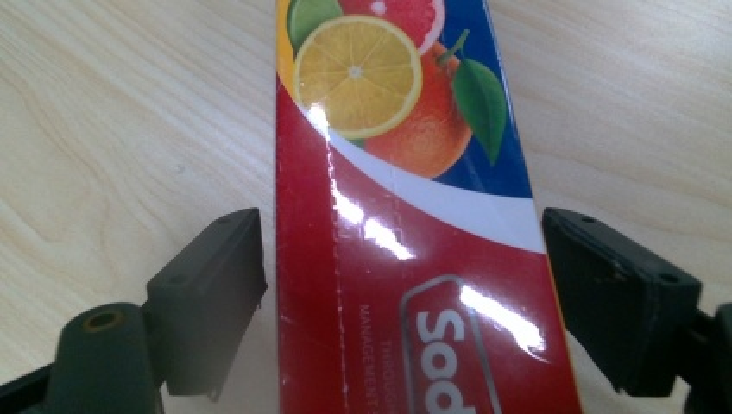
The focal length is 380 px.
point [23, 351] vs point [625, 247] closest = point [625, 247]
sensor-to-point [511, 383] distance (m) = 0.063
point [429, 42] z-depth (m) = 0.083
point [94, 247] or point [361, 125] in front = point [361, 125]
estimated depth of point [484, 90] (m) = 0.079
